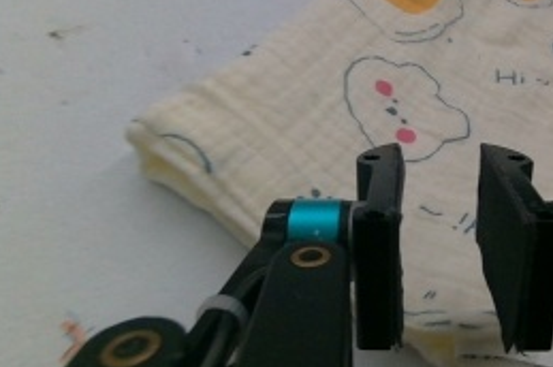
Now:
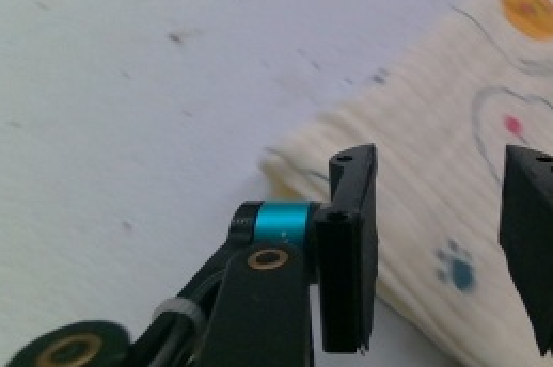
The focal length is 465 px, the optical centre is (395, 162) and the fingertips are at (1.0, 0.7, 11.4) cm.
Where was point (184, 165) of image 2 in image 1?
[59, 148]
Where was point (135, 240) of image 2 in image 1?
[1, 219]
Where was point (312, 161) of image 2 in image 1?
[173, 126]
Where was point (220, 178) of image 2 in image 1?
[96, 157]
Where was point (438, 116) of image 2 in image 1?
[306, 82]
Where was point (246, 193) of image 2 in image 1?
[122, 168]
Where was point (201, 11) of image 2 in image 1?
[84, 9]
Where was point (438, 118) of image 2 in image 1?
[306, 84]
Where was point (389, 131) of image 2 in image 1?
[253, 96]
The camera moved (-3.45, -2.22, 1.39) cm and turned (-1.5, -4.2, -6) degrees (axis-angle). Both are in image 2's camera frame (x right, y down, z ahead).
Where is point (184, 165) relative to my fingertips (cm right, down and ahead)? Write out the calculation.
Same point in image 1: (59, 148)
Lens distortion: small
With the camera's turn undone = (59, 148) rotated by (1.5, 4.2, 6) degrees = (111, 105)
Shift in x = 111 - 184 = -73 px
Pixels from centre = 111 - 395 = -284 px
Depth = (focal length × move right - pixels from centre × move ahead) / shift = (465 × (-3.45) - (-284) × 1.39) / (-73) = (-1604.25 - (-394.76)) / (-73) = -1209.49 / (-73) = 16.6 cm
Right of the camera = (x - centre x) × depth / focal length = (184 - 395) × 16.6 / 465 = -7.5 cm
Down from the camera = (y - centre y) × depth / focal length = (165 - 162) × 16.6 / 465 = 0.1 cm
Offset = (right, down, depth) - fingertips = (-7.5, 0.1, 16.6) - (1.0, 0.7, 11.4) = (-8.5, -0.6, 5.2) cm
If I closed now, would that point be between the fingertips? no
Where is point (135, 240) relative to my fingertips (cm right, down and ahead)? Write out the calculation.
Same point in image 1: (1, 219)
Lens distortion: small
With the camera's turn undone = (1, 219) rotated by (1.5, 4.2, 6) degrees = (54, 167)
Shift in x = 54 - 135 = -81 px
Pixels from centre = 54 - 395 = -341 px
Depth = (focal length × move right - pixels from centre × move ahead) / shift = (465 × (-3.45) - (-341) × 1.39) / (-81) = (-1604.25 - (-473.99)) / (-81) = -1130.26 / (-81) = 14.0 cm
Right of the camera = (x - centre x) × depth / focal length = (135 - 395) × 14.0 / 465 = -7.8 cm
Down from the camera = (y - centre y) × depth / focal length = (240 - 162) × 14.0 / 465 = 2.3 cm
Offset = (right, down, depth) - fingertips = (-7.8, 2.3, 14.0) - (1.0, 0.7, 11.4) = (-8.8, 1.6, 2.6) cm
If I closed now, would that point be between the fingertips? no
